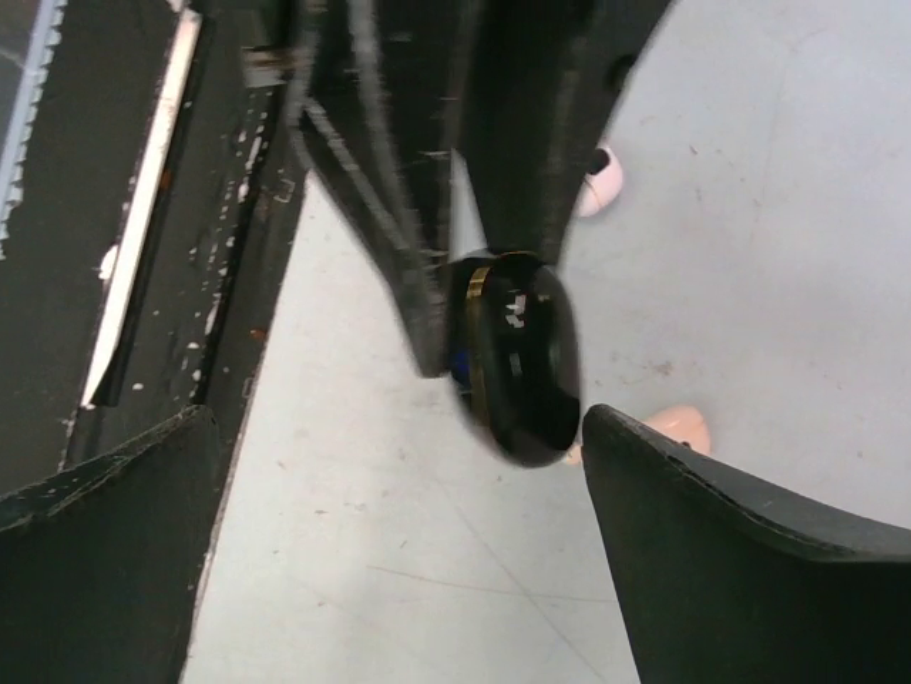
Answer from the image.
A grasp on the black case @ (523, 356) requires a jaw opening of about 31 mm.
The overall length of the black case @ (523, 356) works out to 51 mm.
The distance separating the black base rail @ (162, 214) and the black case @ (523, 356) is roughly 279 mm.
